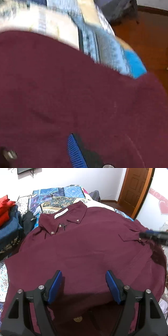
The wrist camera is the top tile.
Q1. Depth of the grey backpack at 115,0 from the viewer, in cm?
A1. Approximately 125.5 centimeters.

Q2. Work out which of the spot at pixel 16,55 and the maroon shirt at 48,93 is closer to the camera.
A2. The maroon shirt at 48,93.

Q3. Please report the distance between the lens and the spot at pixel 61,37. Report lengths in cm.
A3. Approximately 26.4 centimeters.

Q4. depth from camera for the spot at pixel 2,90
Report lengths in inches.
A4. Approximately 6.2 inches.

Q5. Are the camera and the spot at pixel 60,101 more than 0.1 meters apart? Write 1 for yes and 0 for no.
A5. 1

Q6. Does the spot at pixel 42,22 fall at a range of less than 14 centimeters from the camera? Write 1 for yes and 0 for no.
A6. 0

